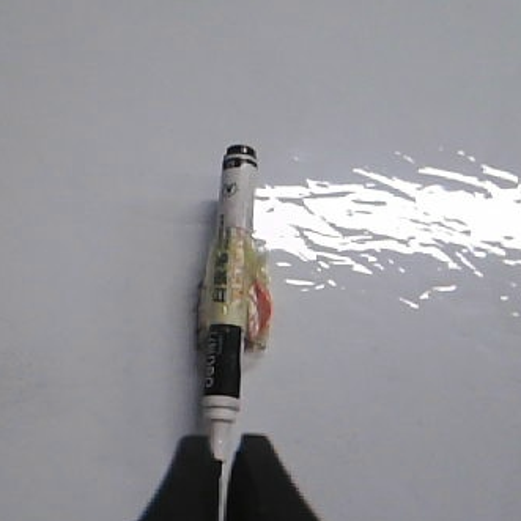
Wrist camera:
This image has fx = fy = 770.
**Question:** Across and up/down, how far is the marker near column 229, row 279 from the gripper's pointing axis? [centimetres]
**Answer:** right: 0.5 centimetres, down: 3.8 centimetres

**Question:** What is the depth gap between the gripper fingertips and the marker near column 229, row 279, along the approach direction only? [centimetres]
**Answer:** approx. 18.8 centimetres

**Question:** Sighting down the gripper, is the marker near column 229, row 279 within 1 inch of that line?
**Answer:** no

